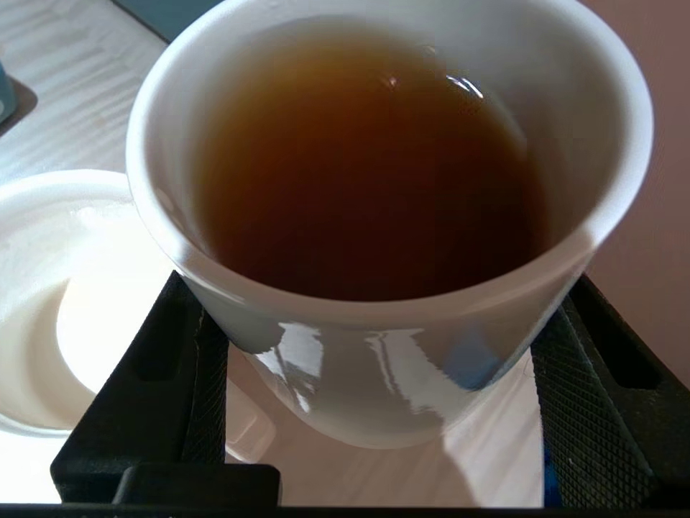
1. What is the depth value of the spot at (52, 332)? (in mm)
roughly 220 mm
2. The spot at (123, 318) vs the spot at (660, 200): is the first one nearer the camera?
yes
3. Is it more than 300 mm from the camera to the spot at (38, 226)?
no
